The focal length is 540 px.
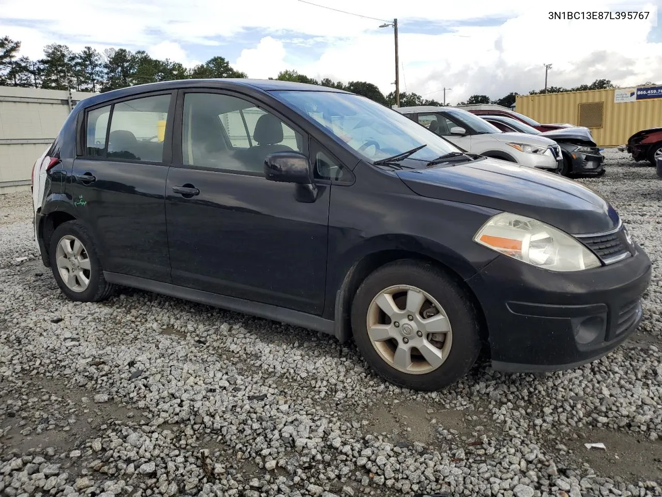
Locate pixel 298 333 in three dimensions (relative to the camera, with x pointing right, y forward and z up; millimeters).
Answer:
(-230, 3854, -602)

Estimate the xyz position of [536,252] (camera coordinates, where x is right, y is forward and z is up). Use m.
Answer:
(1.00, 2.62, -0.02)

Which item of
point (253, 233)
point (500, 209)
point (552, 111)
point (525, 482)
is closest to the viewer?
point (525, 482)

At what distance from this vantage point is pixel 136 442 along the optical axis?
8.52 ft

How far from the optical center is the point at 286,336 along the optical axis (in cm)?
379

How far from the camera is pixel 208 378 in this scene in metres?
3.23

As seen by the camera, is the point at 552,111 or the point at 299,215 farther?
the point at 552,111

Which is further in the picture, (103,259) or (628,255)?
(103,259)

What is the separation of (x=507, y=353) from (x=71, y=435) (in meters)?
2.22

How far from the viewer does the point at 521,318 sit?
8.63 ft

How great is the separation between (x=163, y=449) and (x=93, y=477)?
0.31m

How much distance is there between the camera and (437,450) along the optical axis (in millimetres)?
2527

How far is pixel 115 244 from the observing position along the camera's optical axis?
163 inches

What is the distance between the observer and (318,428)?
8.84 feet

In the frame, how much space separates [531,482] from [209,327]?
8.13ft

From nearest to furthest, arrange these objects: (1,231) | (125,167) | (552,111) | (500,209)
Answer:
(500,209) → (125,167) → (1,231) → (552,111)

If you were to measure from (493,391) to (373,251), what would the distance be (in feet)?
3.37

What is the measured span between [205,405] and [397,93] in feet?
103

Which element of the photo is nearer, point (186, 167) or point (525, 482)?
point (525, 482)

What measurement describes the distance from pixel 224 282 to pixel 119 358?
84 centimetres

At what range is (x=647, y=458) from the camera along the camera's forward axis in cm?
242

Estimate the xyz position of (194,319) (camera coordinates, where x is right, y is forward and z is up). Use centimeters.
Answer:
(-106, 418, -54)

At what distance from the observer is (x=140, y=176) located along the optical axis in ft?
12.8
